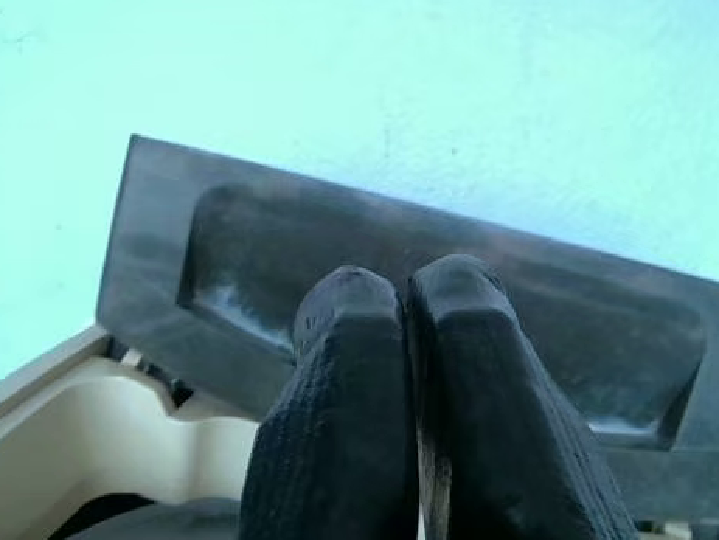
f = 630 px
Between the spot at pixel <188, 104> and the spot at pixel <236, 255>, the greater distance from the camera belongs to the spot at pixel <188, 104>.
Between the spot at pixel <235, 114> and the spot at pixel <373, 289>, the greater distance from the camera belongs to the spot at pixel <235, 114>.
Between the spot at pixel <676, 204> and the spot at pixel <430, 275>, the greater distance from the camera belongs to the spot at pixel <676, 204>.
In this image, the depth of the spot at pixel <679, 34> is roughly 498 mm.
